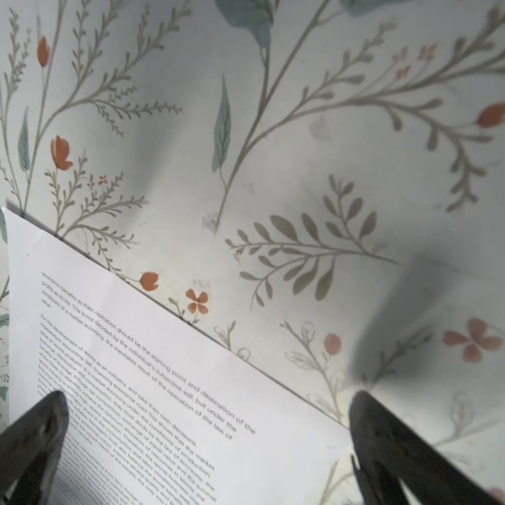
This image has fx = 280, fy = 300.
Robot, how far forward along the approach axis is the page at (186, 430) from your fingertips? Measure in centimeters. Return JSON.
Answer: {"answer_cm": 3}
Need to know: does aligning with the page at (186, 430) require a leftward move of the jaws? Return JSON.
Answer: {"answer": true}
